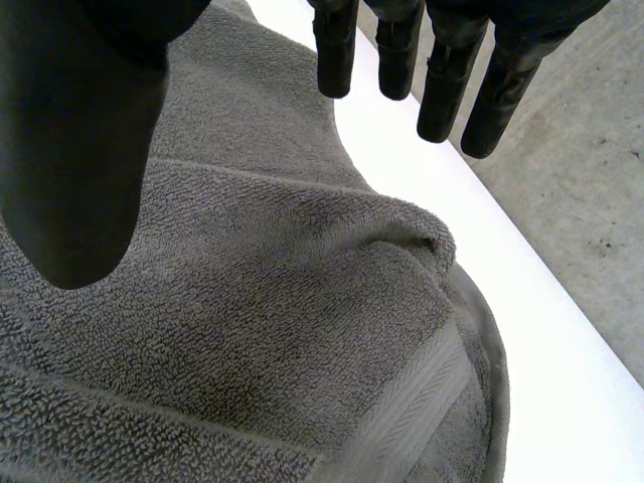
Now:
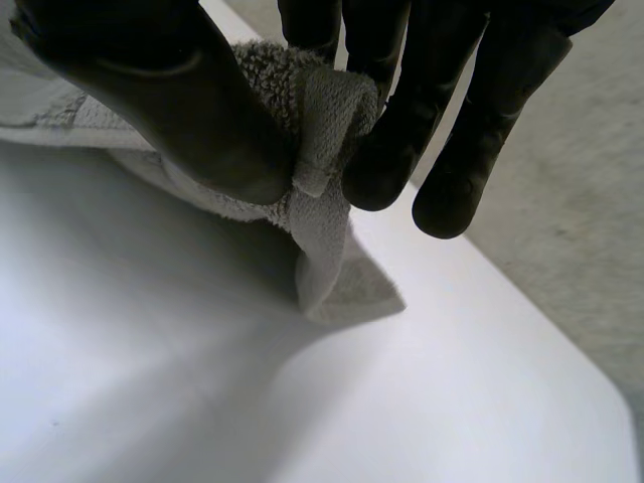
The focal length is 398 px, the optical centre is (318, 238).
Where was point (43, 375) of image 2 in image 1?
out of view
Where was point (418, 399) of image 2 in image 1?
out of view
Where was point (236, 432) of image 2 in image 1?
out of view
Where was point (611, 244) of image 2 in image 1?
out of view
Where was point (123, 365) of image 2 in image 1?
out of view
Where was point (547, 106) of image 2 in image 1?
out of view
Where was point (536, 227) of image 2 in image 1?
out of view
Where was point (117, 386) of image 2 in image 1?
out of view
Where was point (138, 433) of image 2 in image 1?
out of view
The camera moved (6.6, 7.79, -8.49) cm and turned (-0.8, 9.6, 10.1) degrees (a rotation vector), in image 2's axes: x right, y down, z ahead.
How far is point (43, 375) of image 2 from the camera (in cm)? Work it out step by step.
In image 1: out of view, so can't triangulate
Depth by eye ≈ 19.3 cm
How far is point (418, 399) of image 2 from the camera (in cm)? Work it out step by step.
In image 1: out of view, so can't triangulate
Depth by eye ≈ 33.0 cm
